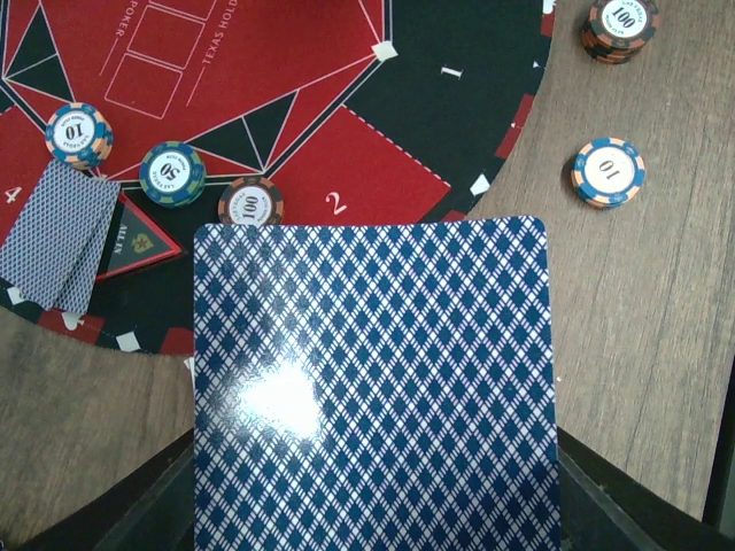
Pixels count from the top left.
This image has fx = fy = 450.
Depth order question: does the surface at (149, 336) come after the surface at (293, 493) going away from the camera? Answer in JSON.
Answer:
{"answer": true}
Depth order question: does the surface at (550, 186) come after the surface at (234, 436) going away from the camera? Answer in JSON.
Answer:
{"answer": true}
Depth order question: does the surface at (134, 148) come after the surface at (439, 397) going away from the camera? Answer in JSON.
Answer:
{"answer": true}
